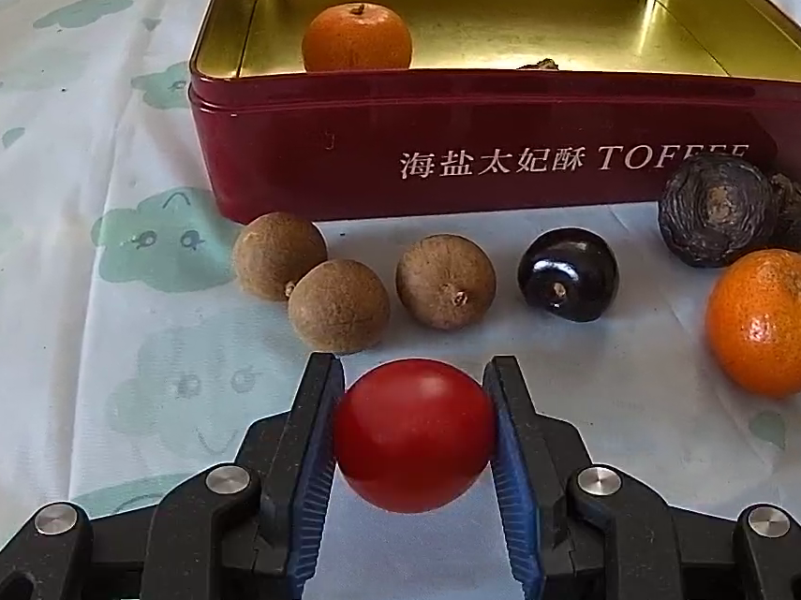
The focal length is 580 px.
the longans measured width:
2.5 centimetres
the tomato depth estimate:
9.7 centimetres
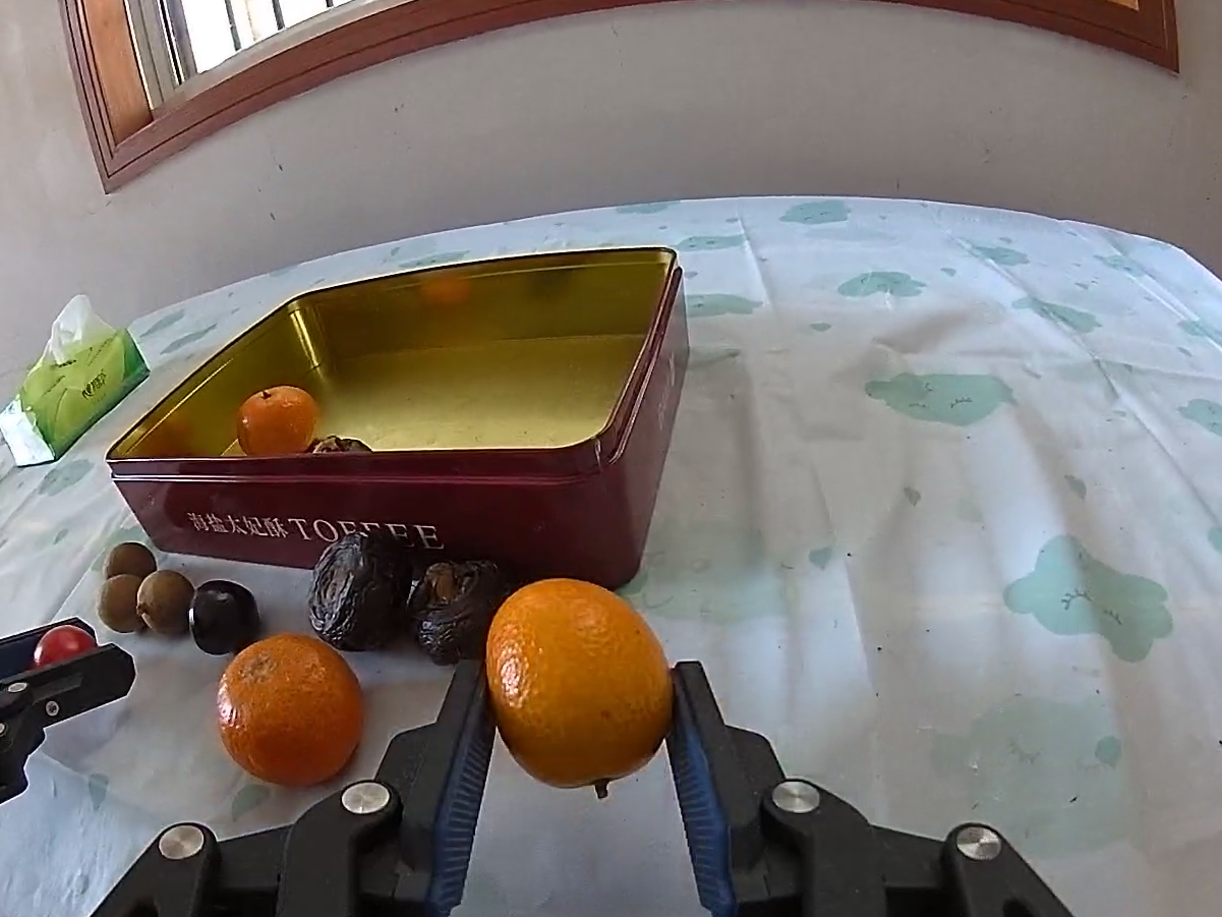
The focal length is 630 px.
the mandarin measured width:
3.3 centimetres
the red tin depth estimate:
19.1 centimetres
